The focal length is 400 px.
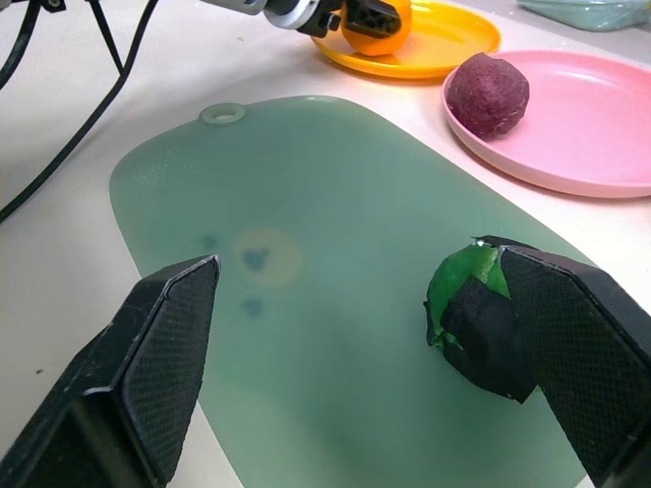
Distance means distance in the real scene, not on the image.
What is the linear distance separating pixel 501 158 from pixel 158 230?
0.22 metres

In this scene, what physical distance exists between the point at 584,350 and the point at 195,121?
0.31 m

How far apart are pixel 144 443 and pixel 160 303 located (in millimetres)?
22

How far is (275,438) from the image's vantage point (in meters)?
0.16

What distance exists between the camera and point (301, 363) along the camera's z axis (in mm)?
179

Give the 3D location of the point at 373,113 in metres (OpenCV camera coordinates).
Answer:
(0.044, -0.107, 0.332)

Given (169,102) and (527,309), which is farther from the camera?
(169,102)

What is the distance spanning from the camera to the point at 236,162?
0.926 ft

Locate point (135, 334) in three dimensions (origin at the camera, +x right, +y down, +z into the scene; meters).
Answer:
(-0.028, 0.014, 0.062)

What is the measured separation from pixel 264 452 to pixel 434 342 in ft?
0.26

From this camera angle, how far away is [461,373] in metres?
0.16

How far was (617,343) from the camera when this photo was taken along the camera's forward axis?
0.06 m

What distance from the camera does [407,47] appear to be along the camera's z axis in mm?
416

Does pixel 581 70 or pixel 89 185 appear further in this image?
pixel 581 70

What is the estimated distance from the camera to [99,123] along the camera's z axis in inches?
12.80

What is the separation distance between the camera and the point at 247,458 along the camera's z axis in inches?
5.98

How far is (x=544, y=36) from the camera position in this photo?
450 millimetres

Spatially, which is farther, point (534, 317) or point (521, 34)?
point (521, 34)

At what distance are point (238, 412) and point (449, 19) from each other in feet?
1.54

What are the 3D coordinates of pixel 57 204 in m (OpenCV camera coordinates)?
(-0.169, -0.025, 0.257)

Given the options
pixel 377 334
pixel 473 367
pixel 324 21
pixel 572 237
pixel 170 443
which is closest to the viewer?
pixel 170 443

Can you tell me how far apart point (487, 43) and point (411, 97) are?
12.4cm

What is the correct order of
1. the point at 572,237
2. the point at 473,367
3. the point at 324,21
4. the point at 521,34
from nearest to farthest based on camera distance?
the point at 473,367 < the point at 572,237 < the point at 324,21 < the point at 521,34
